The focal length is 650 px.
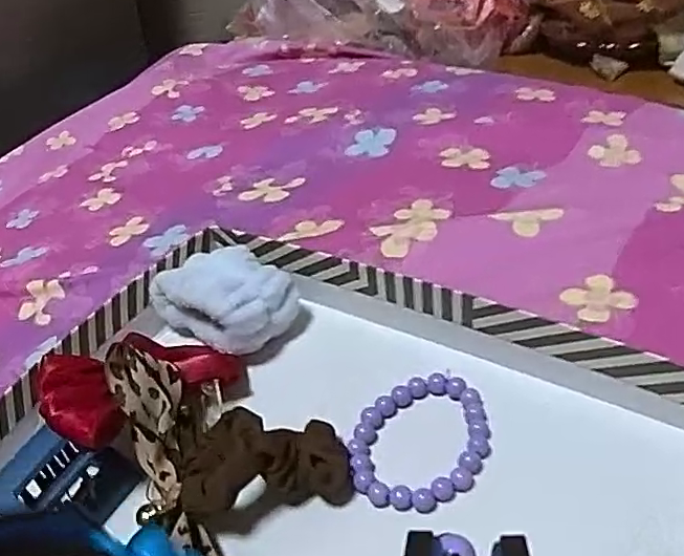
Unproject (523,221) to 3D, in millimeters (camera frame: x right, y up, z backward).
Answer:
(111, 36, -387)

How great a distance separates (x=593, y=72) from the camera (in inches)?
30.22

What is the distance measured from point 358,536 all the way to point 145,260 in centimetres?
28.9

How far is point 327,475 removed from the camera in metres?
0.252

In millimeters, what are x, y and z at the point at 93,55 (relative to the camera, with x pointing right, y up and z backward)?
(-584, 526, -1352)

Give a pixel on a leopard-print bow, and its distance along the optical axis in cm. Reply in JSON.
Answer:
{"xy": [160, 425], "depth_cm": 26.5}

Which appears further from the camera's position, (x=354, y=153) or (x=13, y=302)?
(x=354, y=153)

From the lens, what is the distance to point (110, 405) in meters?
0.267

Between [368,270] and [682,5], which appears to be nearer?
[368,270]

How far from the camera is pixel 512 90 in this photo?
62.5 centimetres

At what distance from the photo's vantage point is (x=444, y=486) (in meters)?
0.246

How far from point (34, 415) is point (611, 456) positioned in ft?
0.957

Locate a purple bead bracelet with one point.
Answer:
[422, 441]

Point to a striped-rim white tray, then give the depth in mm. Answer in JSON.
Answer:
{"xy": [621, 367], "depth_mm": 256}

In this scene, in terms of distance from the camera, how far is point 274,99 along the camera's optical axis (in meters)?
0.706

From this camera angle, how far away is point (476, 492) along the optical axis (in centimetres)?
24.7

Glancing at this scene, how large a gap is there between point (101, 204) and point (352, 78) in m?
0.324

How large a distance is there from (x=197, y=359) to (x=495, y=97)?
432mm

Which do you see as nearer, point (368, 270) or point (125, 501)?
point (125, 501)

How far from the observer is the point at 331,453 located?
256mm
